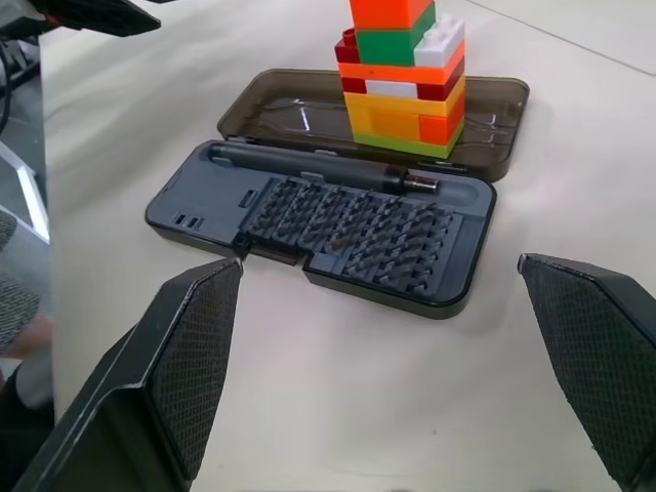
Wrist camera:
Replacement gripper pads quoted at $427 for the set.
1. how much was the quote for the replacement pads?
$427 for the set
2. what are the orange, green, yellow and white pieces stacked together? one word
Bricks
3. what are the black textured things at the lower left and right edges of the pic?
They are the gripper's fingers.
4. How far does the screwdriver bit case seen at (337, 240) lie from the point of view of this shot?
The depth is 21.4 cm.
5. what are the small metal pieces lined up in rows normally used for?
They fit into a driver handle to turn different kinds of screws.
